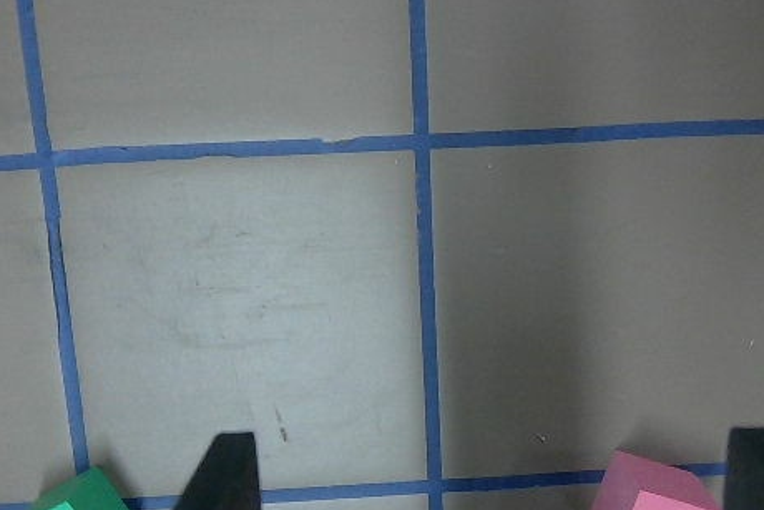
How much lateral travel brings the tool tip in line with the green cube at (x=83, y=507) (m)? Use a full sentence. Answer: Measured sideways from the fingers, the position of the green cube at (x=83, y=507) is 0.247 m to the left.
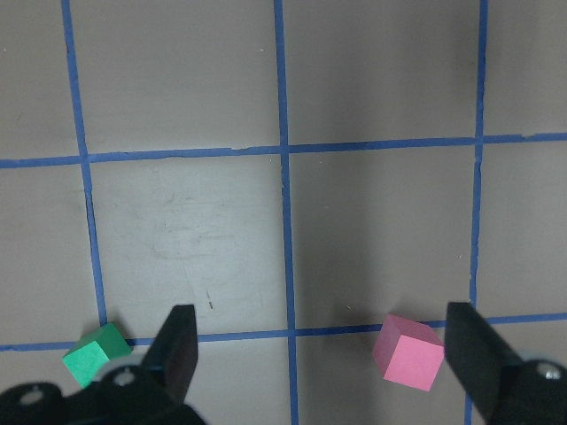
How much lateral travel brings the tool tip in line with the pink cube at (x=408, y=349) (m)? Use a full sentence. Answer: Measured sideways from the fingers, the position of the pink cube at (x=408, y=349) is 0.123 m to the right.
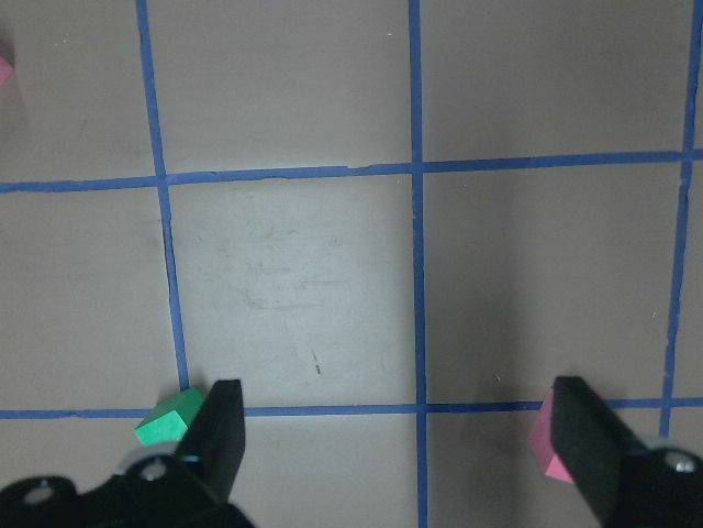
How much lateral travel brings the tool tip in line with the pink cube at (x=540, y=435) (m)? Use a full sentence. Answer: Measured sideways from the fingers, the position of the pink cube at (x=540, y=435) is 0.156 m to the right.
